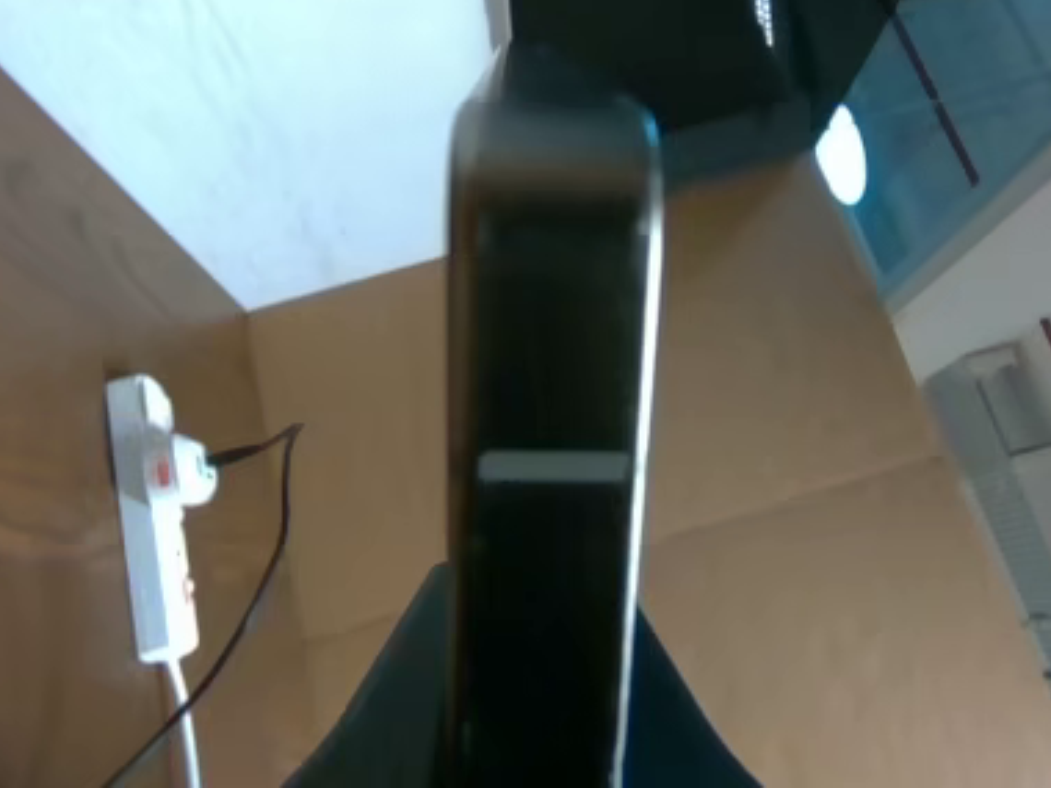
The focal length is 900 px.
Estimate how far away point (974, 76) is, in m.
2.710
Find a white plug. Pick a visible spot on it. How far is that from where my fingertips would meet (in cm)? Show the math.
Where the fingertips would meet: at (520, 609), depth ≈ 9.5 cm
White plug: at (164, 468), depth ≈ 63.9 cm
Forward = object depth - fingertip depth = 63.9 - 9.5 = 54.4 cm
Right of the fingertips ≈ -26.0 cm
Down from the fingertips ≈ 9.3 cm
Total distance = √(forward² + right² + down²) = √(54.4² + (-26.0)² + 9.3²) = 61.0 cm
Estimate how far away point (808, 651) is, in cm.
98.5
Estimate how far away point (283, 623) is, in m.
0.973
